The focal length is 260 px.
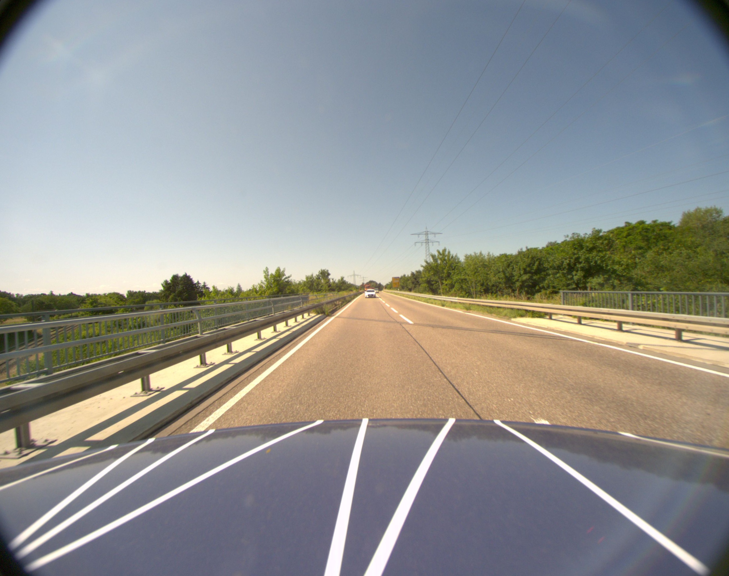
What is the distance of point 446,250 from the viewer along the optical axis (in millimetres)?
42213

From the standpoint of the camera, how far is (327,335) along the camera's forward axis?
9.28 m

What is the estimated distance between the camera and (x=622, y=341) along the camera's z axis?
6.85 metres

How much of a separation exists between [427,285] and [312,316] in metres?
40.9

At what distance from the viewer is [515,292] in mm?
32450

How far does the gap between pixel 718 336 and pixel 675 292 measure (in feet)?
57.7

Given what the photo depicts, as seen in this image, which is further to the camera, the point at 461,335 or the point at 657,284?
the point at 657,284

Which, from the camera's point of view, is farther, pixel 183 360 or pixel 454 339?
pixel 454 339

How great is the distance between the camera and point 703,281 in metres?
16.3

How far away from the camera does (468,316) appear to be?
50.2 ft

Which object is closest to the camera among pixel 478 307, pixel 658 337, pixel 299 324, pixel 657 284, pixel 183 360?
pixel 183 360

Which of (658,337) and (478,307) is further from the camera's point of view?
(478,307)

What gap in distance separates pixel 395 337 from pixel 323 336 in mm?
2518

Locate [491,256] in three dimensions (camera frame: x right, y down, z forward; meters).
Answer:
(25.16, -6.96, 51.38)

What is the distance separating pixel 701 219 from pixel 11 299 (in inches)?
7076

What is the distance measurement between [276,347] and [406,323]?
7.20 m

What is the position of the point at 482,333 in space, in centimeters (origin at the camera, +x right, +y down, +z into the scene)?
(433, 156, 950)

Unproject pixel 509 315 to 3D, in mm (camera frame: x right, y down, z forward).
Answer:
(6709, 1129, 11951)

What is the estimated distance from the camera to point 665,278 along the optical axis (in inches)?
829

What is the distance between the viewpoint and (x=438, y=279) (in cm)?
4400

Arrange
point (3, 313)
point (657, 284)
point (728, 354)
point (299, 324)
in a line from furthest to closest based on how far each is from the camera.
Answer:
1. point (3, 313)
2. point (657, 284)
3. point (299, 324)
4. point (728, 354)

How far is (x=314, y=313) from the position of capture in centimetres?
1639

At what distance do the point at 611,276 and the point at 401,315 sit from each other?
12390 millimetres
